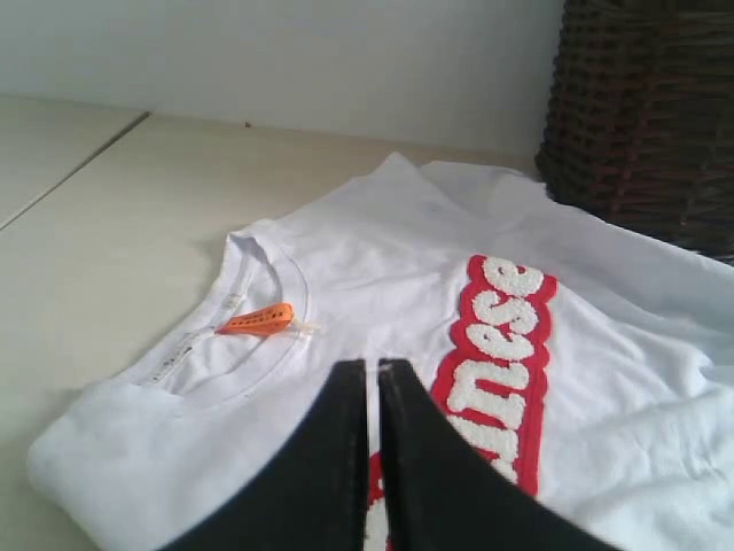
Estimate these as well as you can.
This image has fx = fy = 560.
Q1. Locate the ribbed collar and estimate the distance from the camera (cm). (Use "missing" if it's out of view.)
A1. (275, 356), 35.2 centimetres

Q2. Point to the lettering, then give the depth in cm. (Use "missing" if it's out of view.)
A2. (505, 344), 35.3 centimetres

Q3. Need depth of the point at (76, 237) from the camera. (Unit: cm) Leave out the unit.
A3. 44.9

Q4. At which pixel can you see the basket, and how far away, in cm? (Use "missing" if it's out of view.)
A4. (654, 115), 38.0 centimetres

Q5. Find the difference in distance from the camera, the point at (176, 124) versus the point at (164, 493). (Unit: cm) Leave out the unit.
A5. 37.0

